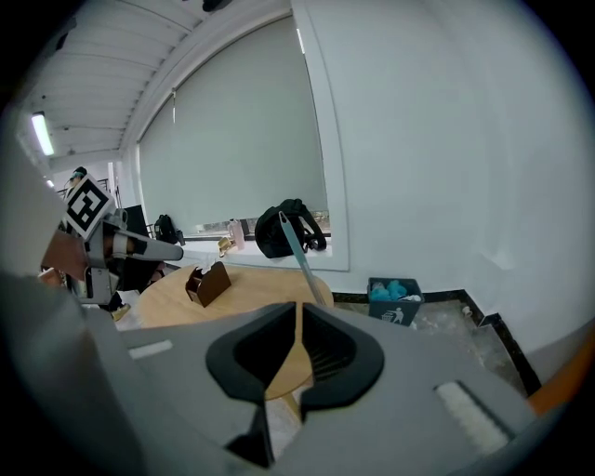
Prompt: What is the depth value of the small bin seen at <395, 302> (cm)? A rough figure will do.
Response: 52 cm

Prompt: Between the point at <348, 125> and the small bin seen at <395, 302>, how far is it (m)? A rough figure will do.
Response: 0.86 m

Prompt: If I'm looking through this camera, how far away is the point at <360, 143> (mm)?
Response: 582 mm

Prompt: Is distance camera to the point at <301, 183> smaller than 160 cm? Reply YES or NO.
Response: YES

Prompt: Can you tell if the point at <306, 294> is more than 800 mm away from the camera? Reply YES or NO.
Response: NO

